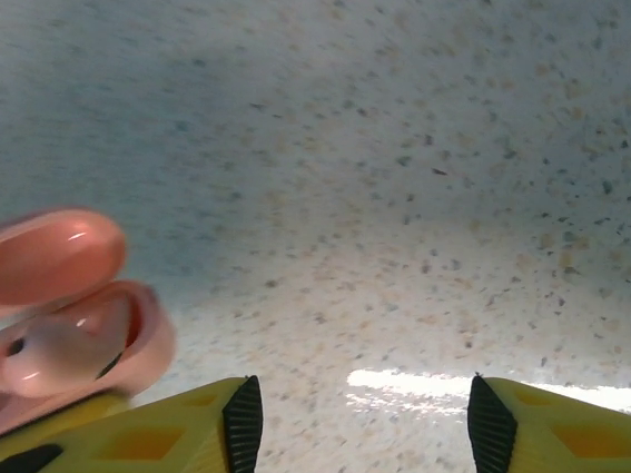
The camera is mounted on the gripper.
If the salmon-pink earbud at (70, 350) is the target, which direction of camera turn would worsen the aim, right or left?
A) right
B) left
A) right
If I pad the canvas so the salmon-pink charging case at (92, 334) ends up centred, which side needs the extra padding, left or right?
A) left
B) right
A) left
